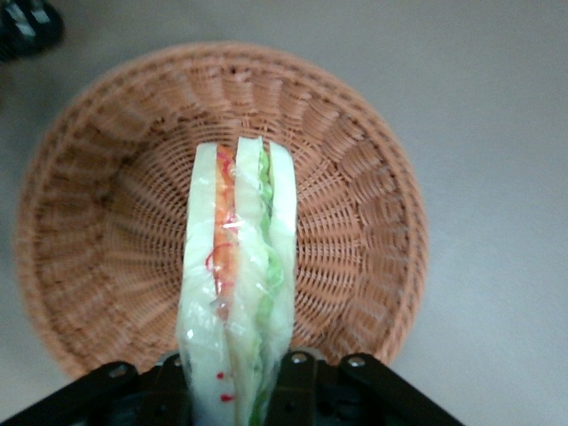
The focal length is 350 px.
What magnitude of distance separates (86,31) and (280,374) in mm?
303

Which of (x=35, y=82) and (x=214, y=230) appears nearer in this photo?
(x=214, y=230)

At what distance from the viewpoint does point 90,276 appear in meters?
0.276

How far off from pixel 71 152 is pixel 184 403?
0.709 ft

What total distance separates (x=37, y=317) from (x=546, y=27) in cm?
44.9

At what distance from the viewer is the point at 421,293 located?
0.254 m

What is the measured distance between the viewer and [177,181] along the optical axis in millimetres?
278

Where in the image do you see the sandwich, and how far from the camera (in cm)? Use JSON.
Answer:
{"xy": [236, 266], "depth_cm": 11.6}

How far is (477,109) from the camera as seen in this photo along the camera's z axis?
0.938ft

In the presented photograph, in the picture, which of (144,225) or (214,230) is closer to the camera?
(214,230)

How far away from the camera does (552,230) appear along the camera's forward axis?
0.300 m

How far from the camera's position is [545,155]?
0.292 metres

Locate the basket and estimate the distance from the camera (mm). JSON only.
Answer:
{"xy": [355, 223], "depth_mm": 287}

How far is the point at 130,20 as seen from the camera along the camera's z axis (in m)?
0.273

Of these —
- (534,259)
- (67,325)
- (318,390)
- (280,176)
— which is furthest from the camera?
(534,259)

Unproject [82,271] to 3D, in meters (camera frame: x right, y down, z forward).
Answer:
(-0.162, 0.042, 0.270)

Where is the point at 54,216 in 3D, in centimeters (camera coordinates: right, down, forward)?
(-16.9, -0.1, 24.9)

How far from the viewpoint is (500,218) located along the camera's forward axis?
11.75 inches

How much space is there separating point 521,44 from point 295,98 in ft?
0.640
